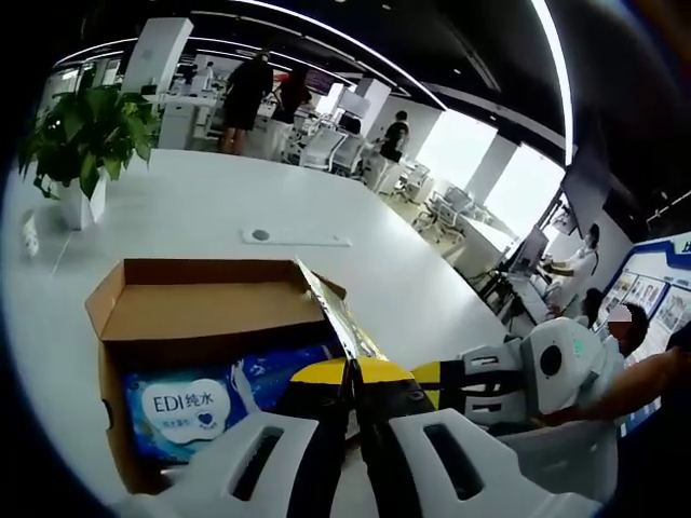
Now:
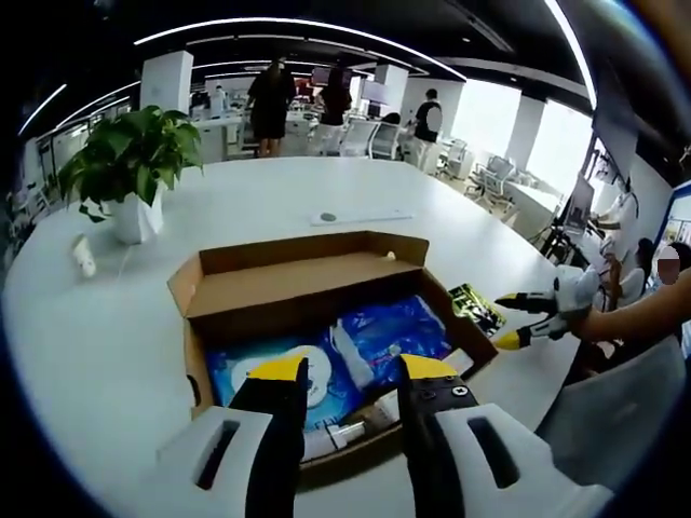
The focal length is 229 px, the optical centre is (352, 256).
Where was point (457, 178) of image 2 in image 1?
[412, 202]
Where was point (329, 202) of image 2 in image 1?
[270, 216]
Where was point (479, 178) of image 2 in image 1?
[434, 206]
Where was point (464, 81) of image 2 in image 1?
[443, 110]
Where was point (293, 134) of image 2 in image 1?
[260, 129]
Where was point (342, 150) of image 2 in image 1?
[303, 155]
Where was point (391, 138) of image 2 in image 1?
[355, 151]
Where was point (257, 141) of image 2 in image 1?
[223, 130]
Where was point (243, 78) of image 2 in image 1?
[232, 60]
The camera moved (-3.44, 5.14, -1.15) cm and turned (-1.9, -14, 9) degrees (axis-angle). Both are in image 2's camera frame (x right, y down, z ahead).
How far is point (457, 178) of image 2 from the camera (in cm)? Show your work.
In image 1: (412, 202)
Lens distortion: too large to triangulate
Depth: about 425.6 cm
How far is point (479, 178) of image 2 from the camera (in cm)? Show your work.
In image 1: (434, 206)
Lens distortion: too large to triangulate
Depth: about 333.0 cm
